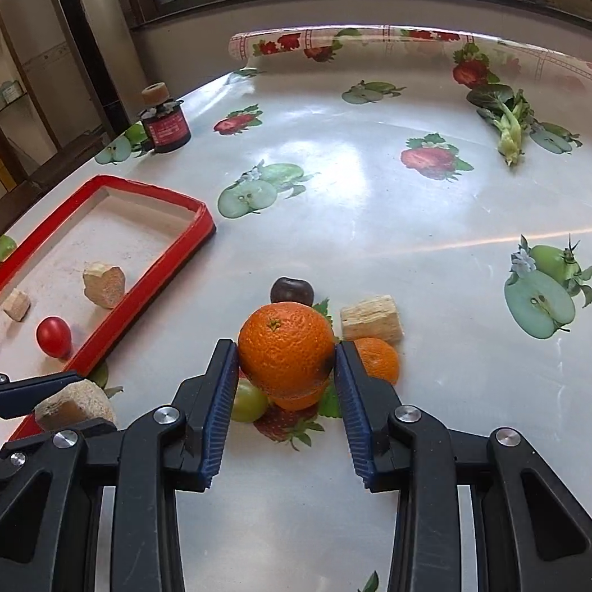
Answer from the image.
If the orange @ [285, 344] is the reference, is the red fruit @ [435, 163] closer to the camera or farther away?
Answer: farther
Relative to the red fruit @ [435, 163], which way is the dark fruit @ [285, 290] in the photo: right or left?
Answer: left
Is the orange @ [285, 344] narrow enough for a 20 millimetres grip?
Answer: no
